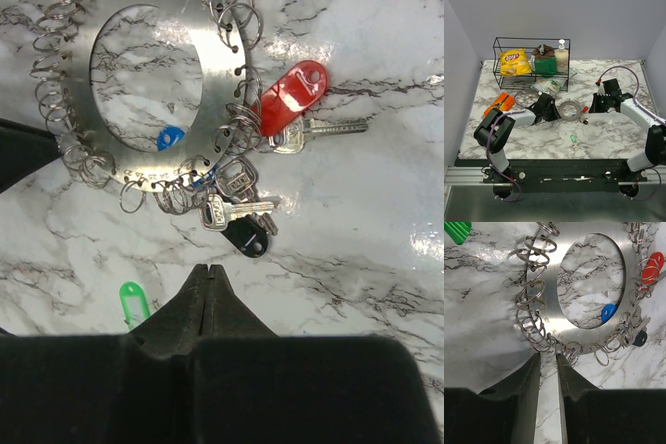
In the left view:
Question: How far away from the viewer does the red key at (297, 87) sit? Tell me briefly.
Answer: Maybe 19.1cm.

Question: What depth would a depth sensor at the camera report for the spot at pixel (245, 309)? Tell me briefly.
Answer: I'd estimate 9.5cm.

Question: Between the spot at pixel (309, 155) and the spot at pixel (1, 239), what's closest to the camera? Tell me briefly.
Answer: The spot at pixel (309, 155) is in front.

